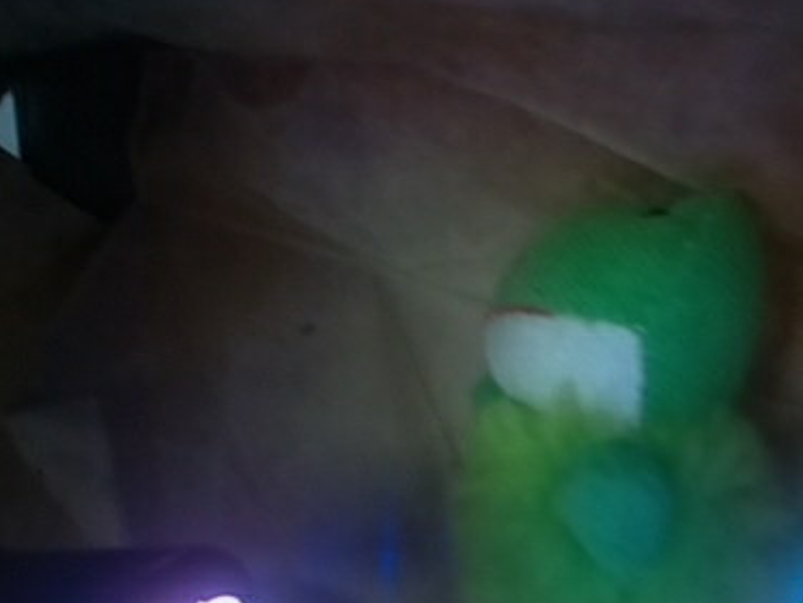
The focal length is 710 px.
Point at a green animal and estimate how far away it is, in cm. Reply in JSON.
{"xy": [614, 507], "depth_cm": 7.5}
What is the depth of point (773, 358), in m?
0.108
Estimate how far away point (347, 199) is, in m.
0.110
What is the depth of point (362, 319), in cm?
11.3
